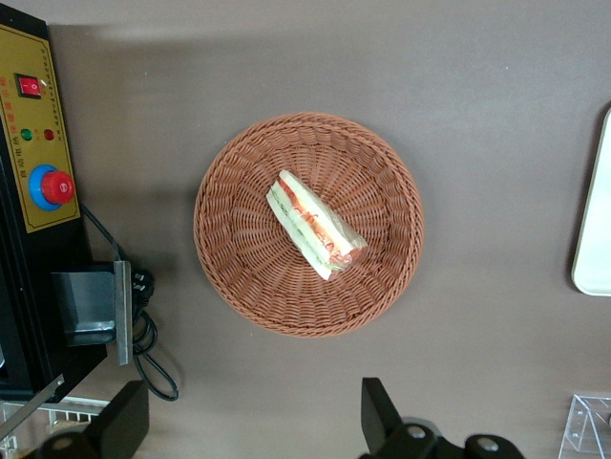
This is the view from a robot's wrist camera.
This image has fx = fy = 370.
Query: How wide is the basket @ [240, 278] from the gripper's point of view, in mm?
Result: That'd be about 288 millimeters.
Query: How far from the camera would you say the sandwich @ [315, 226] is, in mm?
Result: 417 millimeters.
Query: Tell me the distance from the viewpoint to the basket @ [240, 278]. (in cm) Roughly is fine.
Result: 52 centimeters from the camera.
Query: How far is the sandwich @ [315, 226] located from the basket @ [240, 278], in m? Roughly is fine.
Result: I'd say 0.17 meters.
